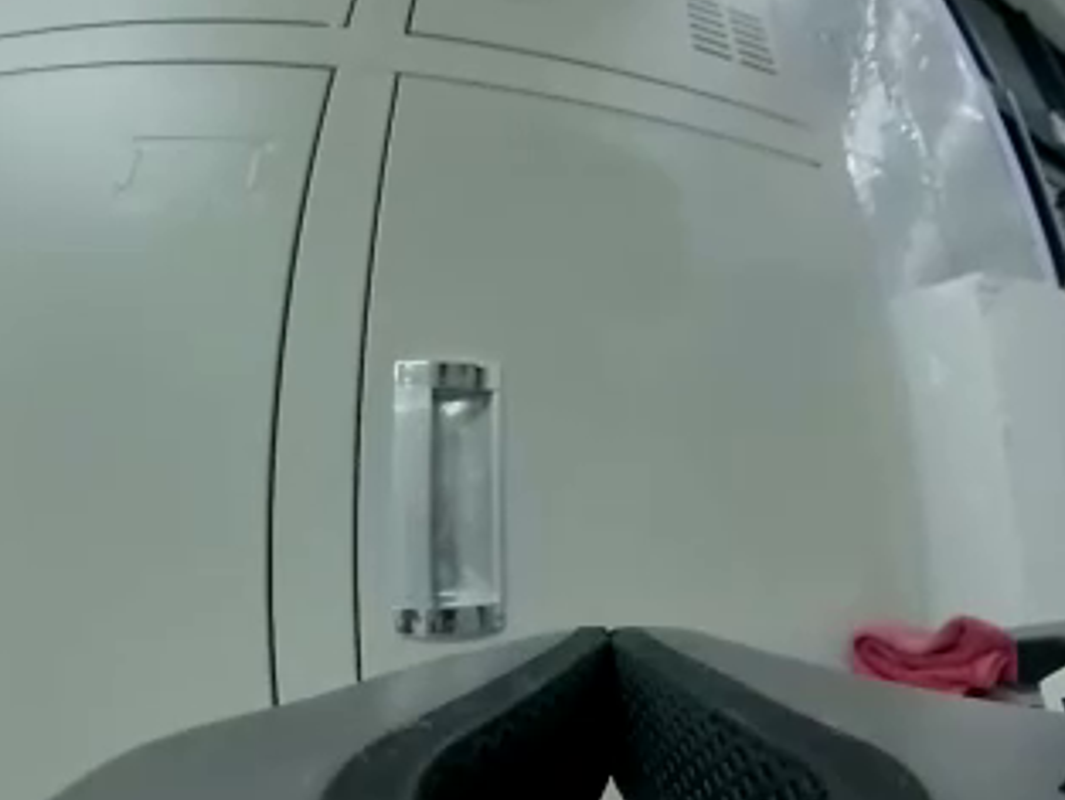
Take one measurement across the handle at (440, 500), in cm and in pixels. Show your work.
True span ≈ 4.2 cm
Opposite edges: (392, 500), (501, 500)
Span in pixels = 501 − 392 = 109 px
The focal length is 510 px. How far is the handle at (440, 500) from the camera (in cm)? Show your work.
Depth = focal length × true span / span in pixels = 510 × 4.2 / 109 = 19.7 cm
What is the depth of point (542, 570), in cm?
19.7
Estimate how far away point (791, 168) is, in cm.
30.0
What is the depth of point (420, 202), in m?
0.21
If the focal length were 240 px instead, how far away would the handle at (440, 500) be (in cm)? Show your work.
Depth = focal length × true span / span in pixels = 240 × 4.2 / 109 = 9.2 cm
